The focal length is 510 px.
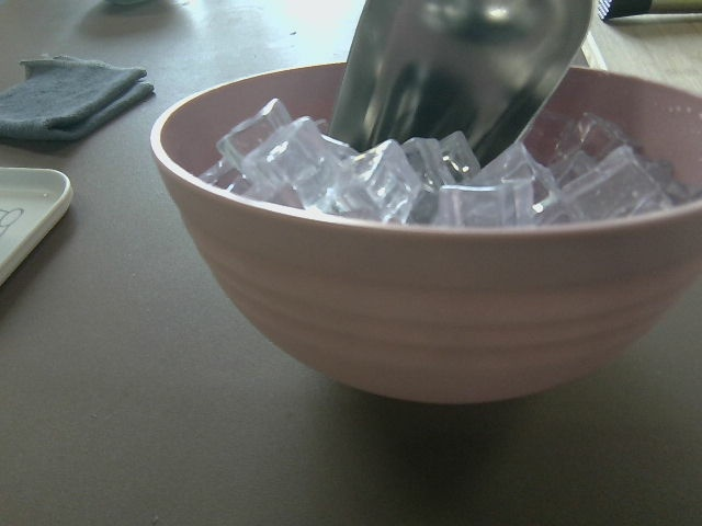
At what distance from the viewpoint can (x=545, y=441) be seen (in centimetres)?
20.1

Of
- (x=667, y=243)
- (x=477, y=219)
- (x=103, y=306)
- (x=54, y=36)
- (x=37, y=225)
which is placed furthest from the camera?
(x=54, y=36)

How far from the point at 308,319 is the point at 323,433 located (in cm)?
9.6

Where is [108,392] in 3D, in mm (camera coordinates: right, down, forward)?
(-111, 58, 233)

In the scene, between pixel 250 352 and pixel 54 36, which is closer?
pixel 250 352

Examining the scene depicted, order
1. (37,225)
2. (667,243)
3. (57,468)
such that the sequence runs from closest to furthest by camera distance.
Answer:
(667,243) → (57,468) → (37,225)

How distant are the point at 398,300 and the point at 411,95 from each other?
121 millimetres

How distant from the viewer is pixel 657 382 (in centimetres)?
21.5

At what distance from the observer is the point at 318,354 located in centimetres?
14.4

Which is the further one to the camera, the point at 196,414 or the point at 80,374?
the point at 80,374

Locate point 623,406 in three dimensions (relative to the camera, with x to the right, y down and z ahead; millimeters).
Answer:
(111, 57, 209)

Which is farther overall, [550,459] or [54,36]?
[54,36]

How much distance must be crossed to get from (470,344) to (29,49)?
62.8cm

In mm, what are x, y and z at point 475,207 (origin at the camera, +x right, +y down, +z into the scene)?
(38, -18, 158)

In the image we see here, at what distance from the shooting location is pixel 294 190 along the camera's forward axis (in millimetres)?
174

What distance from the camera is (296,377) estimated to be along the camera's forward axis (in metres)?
0.231

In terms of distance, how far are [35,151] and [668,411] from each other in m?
0.443

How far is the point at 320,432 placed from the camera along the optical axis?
0.211m

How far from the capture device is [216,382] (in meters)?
0.232

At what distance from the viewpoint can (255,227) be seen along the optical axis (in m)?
0.116

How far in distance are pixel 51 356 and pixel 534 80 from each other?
254 mm

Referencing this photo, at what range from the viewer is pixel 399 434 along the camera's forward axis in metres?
0.208

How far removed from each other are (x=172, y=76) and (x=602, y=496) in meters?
0.465
